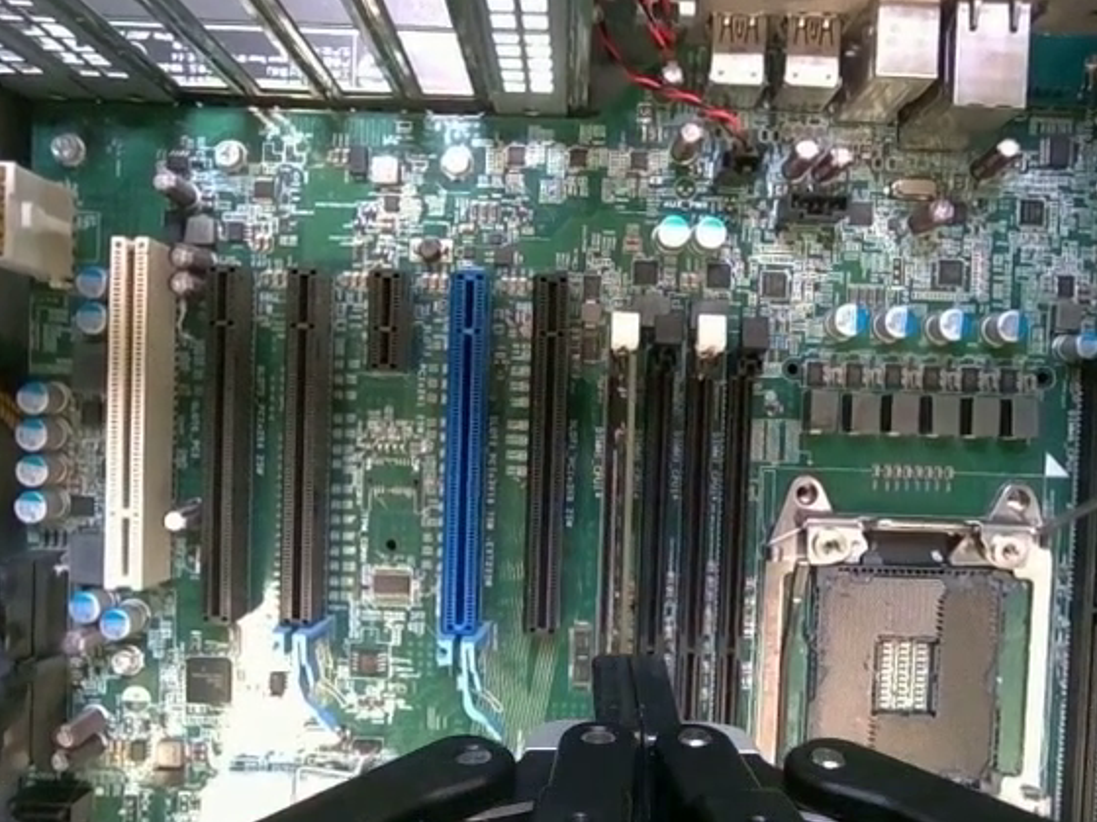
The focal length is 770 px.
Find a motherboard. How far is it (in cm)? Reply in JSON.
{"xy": [396, 550], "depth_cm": 20.1}
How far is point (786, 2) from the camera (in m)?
0.175
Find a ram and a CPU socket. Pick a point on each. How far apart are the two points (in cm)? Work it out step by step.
Ram: at (620, 533), depth ≈ 20.0 cm
CPU socket: at (907, 648), depth ≈ 20.1 cm
Difference in the image plane ≈ 8.1 cm
Depth difference = 20.1 − 20.0 = 0.1 cm
Straight-line distance = √(difference in the image plane² + depth difference²) = √(8.1² + 0.1²) = 8.1 cm
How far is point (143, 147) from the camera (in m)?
0.198
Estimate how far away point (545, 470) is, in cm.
19.8
